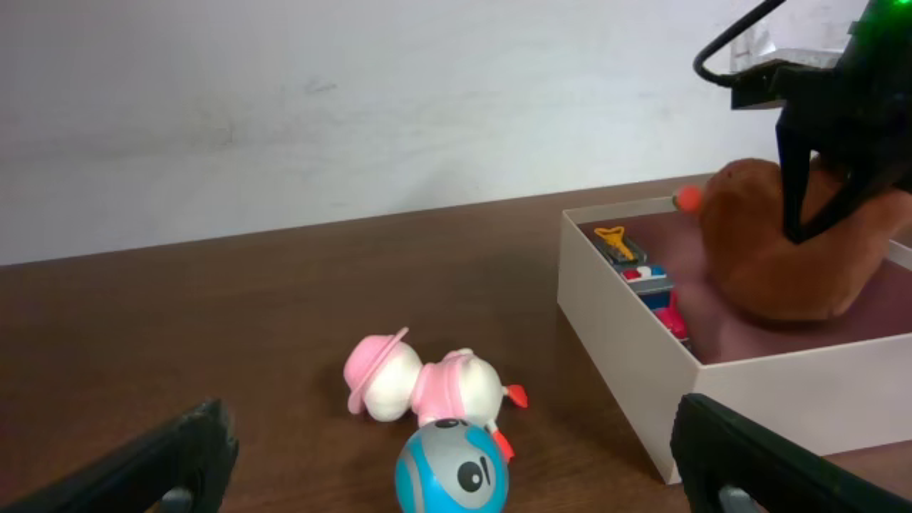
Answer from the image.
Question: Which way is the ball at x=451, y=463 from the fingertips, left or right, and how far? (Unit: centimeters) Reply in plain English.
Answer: Relative to the jaws, the side-to-side position of the ball at x=451, y=463 is 0.3 cm left.

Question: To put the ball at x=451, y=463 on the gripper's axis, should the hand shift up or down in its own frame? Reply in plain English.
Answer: In the gripper's frame, pointing straight at the ball at x=451, y=463 requires the gripper to move down.

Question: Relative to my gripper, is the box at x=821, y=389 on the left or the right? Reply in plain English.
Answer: To center on the box, the arm must translate right.

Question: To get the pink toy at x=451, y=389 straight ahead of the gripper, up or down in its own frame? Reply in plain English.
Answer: To aim directly at the pink toy at x=451, y=389, the end effector must shift, in its own frame, down.

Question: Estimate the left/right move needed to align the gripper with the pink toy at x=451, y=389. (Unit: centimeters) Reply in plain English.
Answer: The arm's lateral step to align the jaws with the pink toy at x=451, y=389 is 0.4 cm left.

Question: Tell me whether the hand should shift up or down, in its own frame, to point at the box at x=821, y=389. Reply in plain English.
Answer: For pointing at the box at x=821, y=389, the required vertical shift in gripper coordinates is down.

